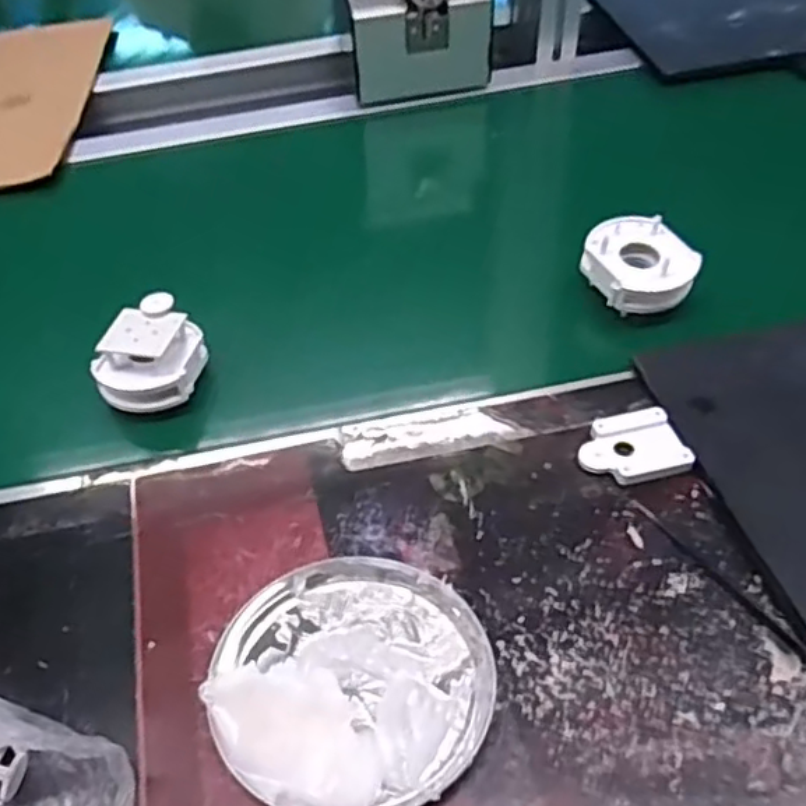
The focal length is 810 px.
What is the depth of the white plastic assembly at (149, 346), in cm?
50.6
